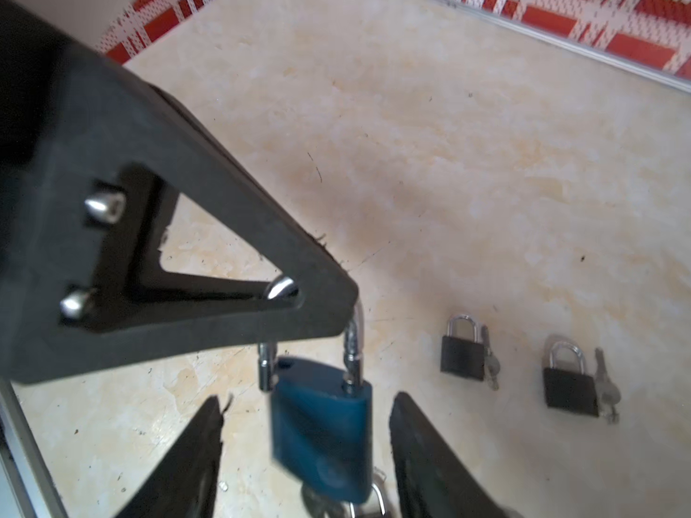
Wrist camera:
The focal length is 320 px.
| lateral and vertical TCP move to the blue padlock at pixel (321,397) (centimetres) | right 0.6, up 0.8 |
